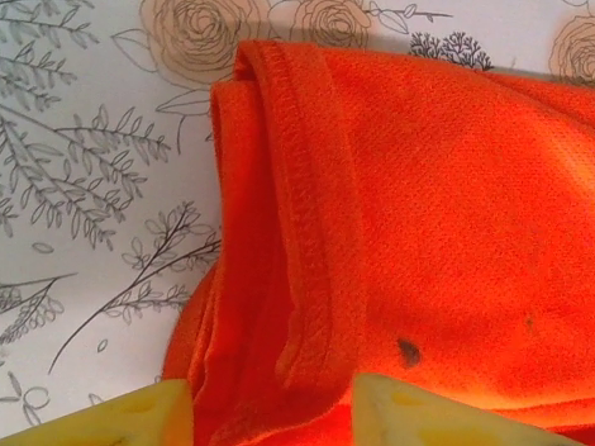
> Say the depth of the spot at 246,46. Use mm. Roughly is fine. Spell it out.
One hundred thirty-eight millimetres
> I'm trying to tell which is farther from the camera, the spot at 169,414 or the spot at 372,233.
The spot at 372,233
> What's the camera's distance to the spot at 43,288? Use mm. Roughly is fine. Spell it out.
One hundred thirty-nine millimetres
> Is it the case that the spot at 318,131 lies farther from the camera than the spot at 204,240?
No
